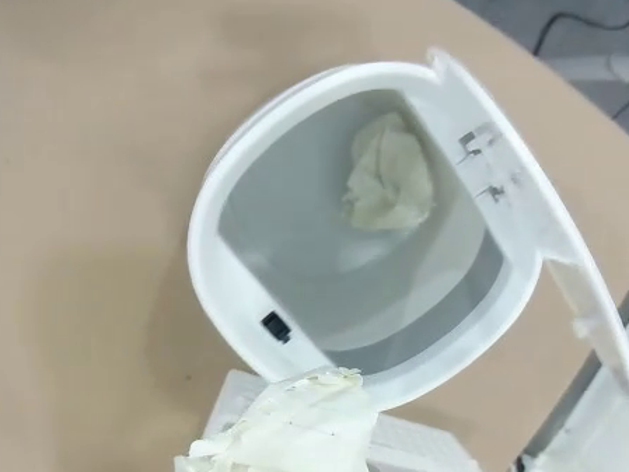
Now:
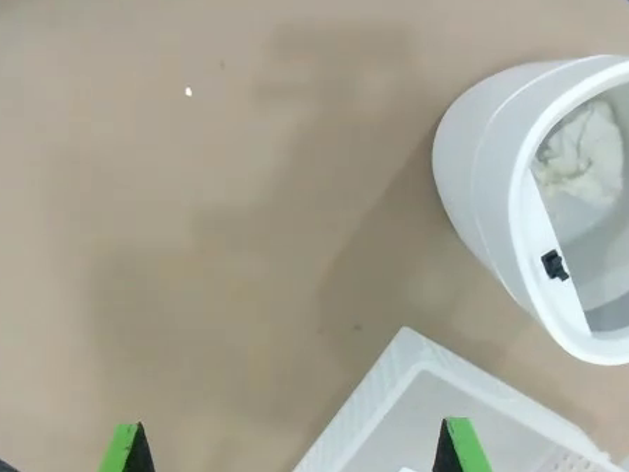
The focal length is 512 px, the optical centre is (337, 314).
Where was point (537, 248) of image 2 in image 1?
[253, 315]
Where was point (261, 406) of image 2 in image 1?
[126, 459]
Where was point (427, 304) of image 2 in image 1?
hidden
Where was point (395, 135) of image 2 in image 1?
[176, 190]
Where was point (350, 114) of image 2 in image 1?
[129, 179]
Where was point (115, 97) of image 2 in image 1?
out of view
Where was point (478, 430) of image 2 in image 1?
hidden
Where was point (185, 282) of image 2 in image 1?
[29, 359]
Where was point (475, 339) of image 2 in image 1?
hidden
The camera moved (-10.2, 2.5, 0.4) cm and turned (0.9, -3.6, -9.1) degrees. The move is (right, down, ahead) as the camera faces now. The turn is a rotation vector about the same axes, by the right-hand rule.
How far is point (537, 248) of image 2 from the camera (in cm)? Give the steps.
Match in image 1: (253, 315)
Lens distortion: too large to triangulate
Estimated depth ~ 19.8 cm
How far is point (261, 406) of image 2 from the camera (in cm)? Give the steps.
Match in image 1: (126, 459)
Lens distortion: too large to triangulate
Estimated depth ~ 37.4 cm
